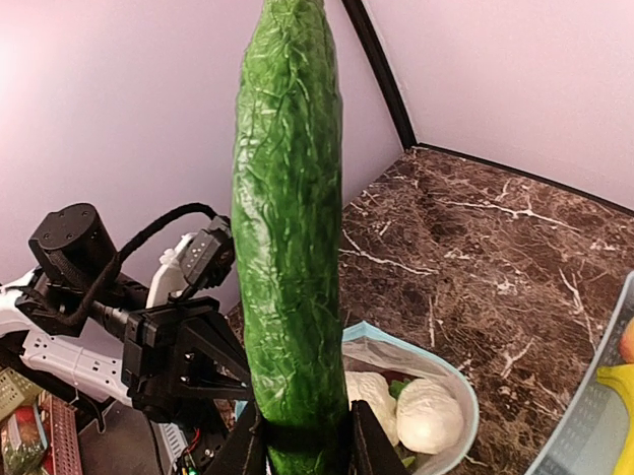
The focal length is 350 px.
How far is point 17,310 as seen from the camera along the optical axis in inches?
10.71

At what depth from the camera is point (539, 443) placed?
0.990ft

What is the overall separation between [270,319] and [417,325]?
0.46 m

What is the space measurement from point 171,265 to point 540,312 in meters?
0.46

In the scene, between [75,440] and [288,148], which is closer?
[288,148]

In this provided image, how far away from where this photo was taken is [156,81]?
1.672 feet

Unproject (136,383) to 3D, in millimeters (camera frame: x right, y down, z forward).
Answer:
(-136, 111, 224)

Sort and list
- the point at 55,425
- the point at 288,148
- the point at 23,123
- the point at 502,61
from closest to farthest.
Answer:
1. the point at 288,148
2. the point at 23,123
3. the point at 502,61
4. the point at 55,425

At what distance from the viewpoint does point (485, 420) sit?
1.166 ft

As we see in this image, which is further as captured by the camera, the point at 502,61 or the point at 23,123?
the point at 502,61

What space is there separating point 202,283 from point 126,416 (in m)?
0.58

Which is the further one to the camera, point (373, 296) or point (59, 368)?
point (373, 296)

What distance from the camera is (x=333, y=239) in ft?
0.26

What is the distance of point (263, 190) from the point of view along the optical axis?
72 millimetres

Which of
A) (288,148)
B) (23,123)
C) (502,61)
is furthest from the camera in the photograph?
(502,61)

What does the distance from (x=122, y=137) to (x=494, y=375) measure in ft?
2.20

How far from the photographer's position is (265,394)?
0.08 m

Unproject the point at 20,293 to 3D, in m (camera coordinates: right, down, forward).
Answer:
(-0.321, 0.061, 0.278)

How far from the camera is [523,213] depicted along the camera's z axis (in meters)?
0.54

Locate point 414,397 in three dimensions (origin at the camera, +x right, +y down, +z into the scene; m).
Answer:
(0.077, 0.125, 0.247)

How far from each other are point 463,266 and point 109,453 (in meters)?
0.78

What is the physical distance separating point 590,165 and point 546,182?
0.10 m

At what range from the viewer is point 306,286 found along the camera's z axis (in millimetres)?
76
